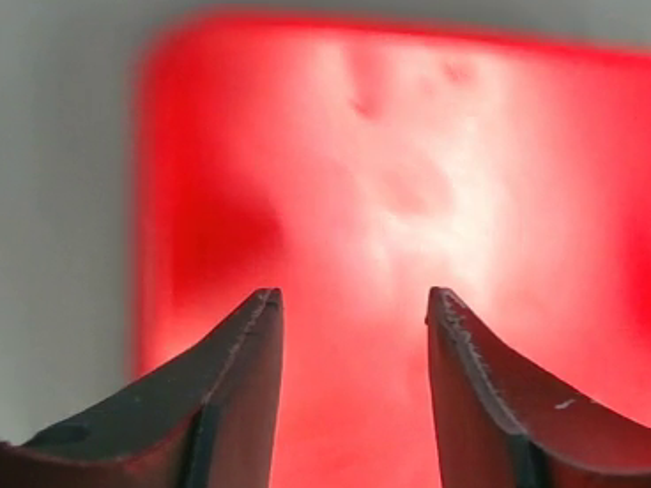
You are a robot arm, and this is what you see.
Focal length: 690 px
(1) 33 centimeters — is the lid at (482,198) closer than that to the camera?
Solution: Yep
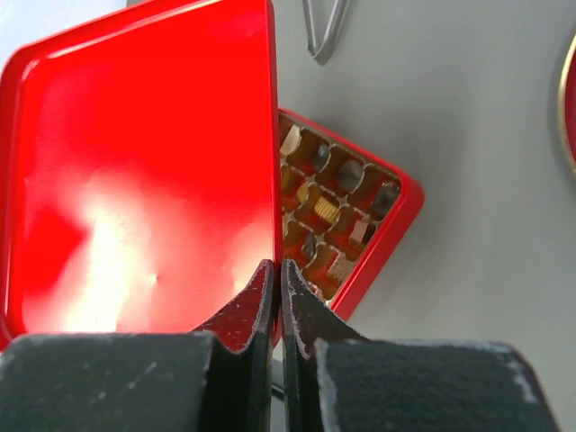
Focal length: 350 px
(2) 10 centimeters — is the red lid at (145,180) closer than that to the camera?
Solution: Nope
